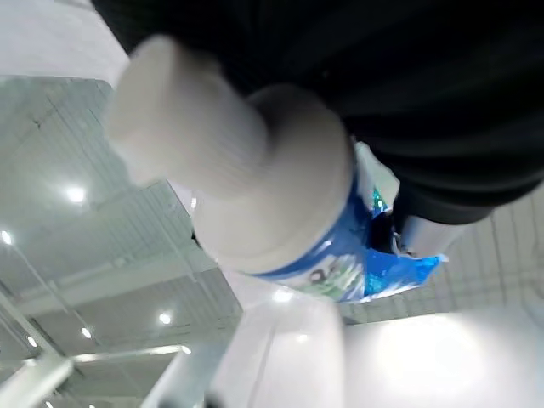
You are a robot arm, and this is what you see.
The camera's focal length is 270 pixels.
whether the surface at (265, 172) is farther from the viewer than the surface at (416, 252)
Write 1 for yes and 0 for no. 0
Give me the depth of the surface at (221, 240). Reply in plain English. The photo places the surface at (221, 240) at a depth of 8.3 centimetres.
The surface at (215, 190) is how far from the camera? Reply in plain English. The distance from the camera to the surface at (215, 190) is 6.8 centimetres.
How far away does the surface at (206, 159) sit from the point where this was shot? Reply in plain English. The surface at (206, 159) is at a depth of 5.9 centimetres.
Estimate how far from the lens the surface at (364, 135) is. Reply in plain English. In this image, the depth of the surface at (364, 135) is roughly 7.1 centimetres.
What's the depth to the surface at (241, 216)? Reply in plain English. The distance between the camera and the surface at (241, 216) comes out to 7.7 centimetres.
